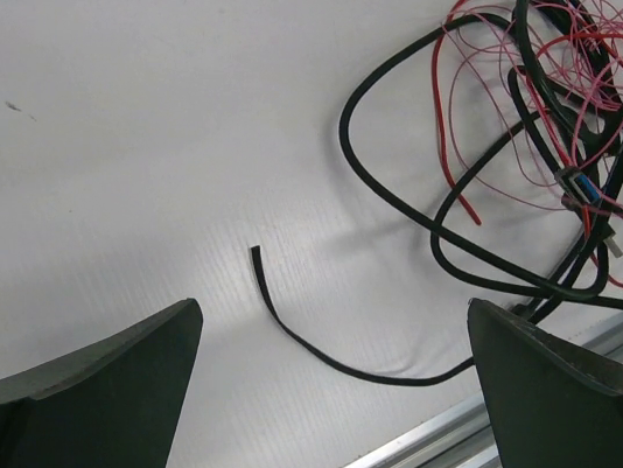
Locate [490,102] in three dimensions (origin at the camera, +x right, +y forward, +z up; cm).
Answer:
(14.0, 35.4, 10.3)

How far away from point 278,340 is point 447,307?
125 mm

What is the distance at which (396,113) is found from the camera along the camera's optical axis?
329mm

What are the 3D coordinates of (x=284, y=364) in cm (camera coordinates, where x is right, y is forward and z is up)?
(-1.7, 28.7, -8.3)

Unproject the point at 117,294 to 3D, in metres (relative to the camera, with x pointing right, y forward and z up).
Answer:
(-0.111, 0.266, -0.035)

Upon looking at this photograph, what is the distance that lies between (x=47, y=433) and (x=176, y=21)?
0.276 metres

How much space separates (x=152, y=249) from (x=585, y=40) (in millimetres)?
383

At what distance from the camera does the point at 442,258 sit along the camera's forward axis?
31.5cm

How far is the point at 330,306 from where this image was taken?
299mm

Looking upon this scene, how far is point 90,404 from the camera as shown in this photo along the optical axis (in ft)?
0.282

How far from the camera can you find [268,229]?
0.294 meters

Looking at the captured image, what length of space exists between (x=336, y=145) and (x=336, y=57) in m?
0.062

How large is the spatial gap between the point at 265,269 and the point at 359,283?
6.5cm

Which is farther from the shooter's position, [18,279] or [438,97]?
[438,97]

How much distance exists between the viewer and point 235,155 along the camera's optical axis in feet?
0.962

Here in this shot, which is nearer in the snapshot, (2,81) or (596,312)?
(2,81)

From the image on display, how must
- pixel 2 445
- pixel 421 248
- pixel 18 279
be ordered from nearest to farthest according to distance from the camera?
pixel 2 445
pixel 18 279
pixel 421 248

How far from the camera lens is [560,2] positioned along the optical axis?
370 mm

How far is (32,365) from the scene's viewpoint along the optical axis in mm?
250

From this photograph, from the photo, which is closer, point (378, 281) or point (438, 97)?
point (378, 281)

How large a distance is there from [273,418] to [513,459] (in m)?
0.198

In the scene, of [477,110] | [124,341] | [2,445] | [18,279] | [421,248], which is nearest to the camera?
[2,445]

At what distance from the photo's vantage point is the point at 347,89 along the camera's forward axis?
0.320m
